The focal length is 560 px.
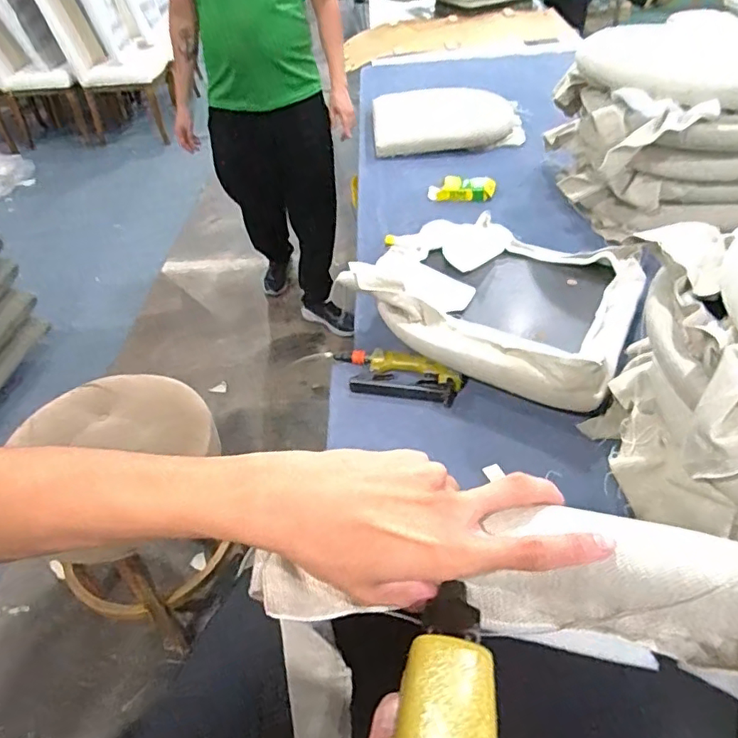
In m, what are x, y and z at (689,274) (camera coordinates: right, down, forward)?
(0.391, -0.115, 0.682)

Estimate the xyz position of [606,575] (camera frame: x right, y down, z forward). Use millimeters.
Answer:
(127, 111, 299)

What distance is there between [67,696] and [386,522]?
148.8 centimetres

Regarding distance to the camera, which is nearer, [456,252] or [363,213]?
[456,252]

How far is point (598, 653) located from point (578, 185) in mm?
1197

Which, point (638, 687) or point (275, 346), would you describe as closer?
point (638, 687)

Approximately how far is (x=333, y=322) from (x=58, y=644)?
141.5 centimetres

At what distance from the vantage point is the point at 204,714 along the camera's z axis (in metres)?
0.574

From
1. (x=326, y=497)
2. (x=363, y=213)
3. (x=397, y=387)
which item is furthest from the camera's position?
(x=363, y=213)

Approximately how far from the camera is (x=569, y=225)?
1368 mm

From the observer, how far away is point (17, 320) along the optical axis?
2.242 meters

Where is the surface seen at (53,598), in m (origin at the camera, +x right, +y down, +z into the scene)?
(-0.876, 0.637, 1.551)

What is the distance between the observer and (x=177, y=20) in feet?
5.846

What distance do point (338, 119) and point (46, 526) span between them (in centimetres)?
180.5

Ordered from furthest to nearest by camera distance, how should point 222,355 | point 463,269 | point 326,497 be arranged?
point 222,355 > point 463,269 > point 326,497

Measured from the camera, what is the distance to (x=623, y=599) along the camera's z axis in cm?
30.1

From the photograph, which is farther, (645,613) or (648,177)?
(648,177)

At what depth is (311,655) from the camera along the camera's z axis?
15.73 inches

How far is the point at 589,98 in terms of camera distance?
125.6 centimetres

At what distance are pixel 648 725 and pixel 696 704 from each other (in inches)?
1.76

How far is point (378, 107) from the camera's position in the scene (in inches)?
75.91

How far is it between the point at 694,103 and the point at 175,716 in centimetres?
134.7

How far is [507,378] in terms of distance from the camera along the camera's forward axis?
2.939 ft
